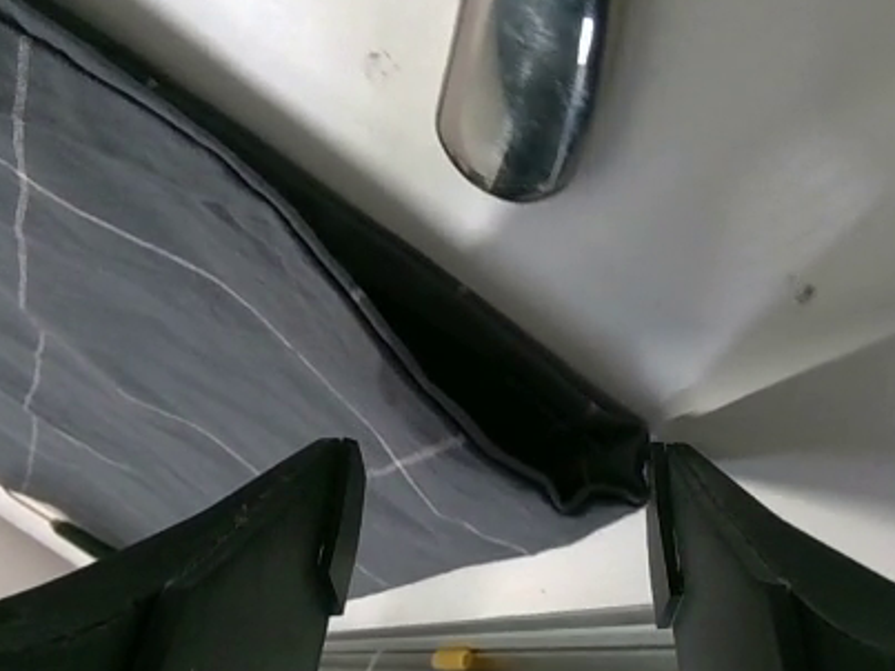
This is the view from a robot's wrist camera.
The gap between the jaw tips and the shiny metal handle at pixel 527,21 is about 3.1 inches.
